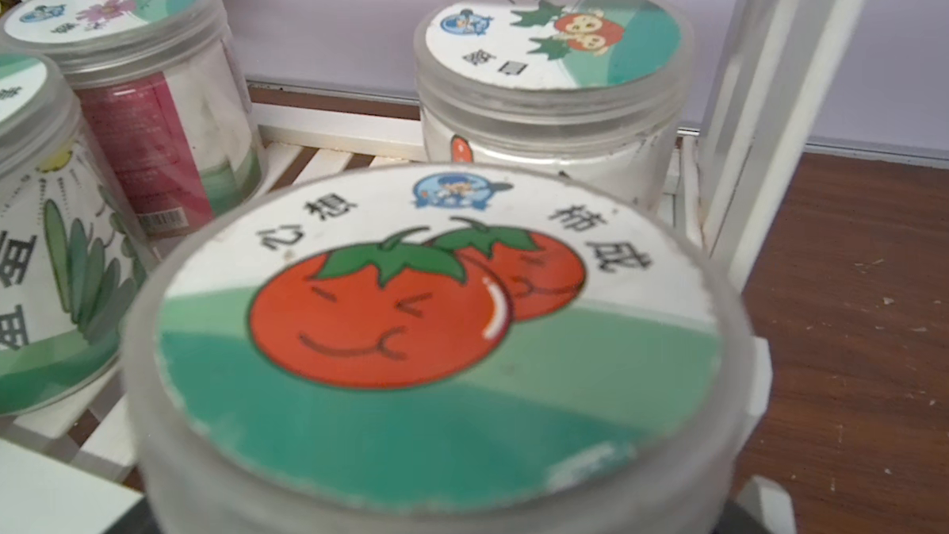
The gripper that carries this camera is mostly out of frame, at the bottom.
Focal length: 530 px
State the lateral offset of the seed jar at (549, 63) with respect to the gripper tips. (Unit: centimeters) 3.5 centimeters to the right.
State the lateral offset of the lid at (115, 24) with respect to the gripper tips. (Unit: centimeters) 12.2 centimeters to the left.
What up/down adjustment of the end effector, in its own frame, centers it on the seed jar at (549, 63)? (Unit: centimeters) 5.2 centimeters up.
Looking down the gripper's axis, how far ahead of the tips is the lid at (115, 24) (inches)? 6.0 inches.
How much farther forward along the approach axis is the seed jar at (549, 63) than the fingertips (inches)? 4.1 inches.
